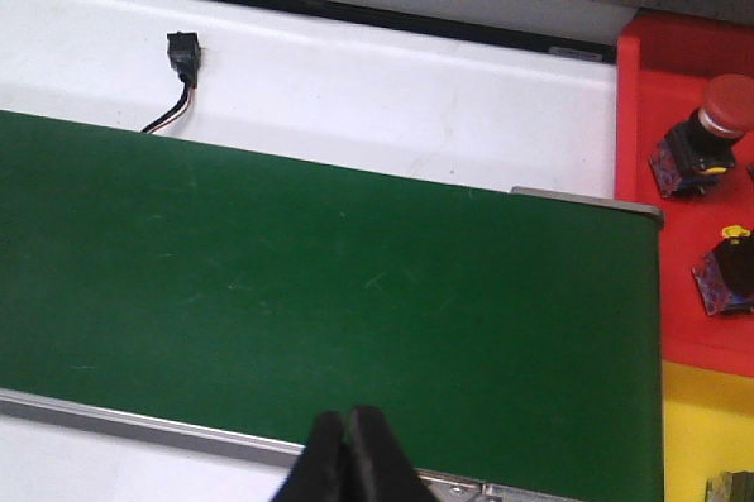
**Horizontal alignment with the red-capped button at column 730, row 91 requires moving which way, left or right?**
The red-capped button at column 730, row 91? right.

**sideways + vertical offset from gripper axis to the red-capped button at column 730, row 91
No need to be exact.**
Shift 20 centimetres right and 5 centimetres up.

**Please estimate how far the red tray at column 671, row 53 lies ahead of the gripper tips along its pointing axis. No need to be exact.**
Approx. 37 centimetres.

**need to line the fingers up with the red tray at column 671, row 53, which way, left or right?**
The red tray at column 671, row 53? right.

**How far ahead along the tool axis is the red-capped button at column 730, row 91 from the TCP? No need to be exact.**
Roughly 26 centimetres ahead of the tips.

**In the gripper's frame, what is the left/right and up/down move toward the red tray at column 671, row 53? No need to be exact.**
The gripper should go 22 centimetres right and 7 centimetres up.

